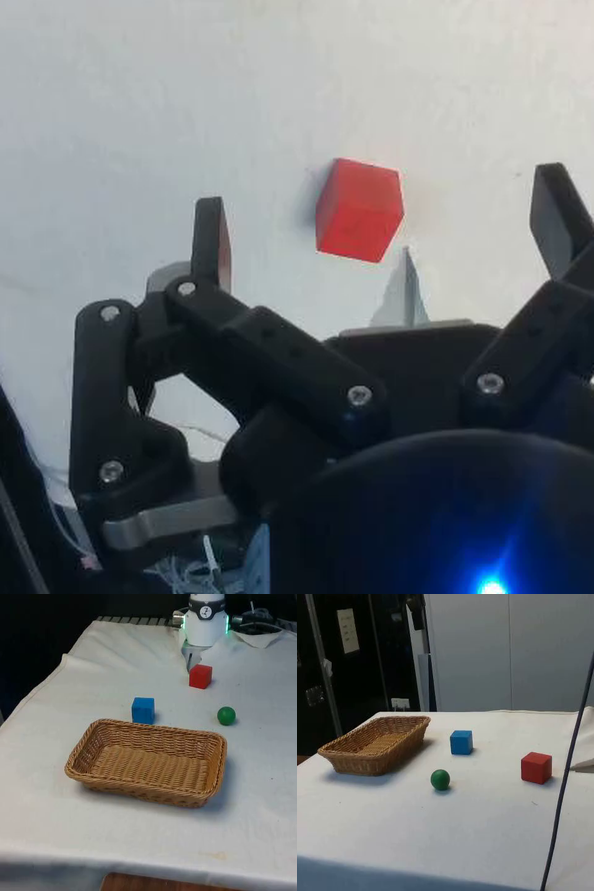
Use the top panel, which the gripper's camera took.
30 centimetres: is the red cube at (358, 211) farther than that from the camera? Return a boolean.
True
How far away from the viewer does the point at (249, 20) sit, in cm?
Approximately 55.8 centimetres.
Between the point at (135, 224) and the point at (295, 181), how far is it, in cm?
Straight line: 13.0 centimetres.
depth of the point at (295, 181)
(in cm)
That's 64.8 centimetres.
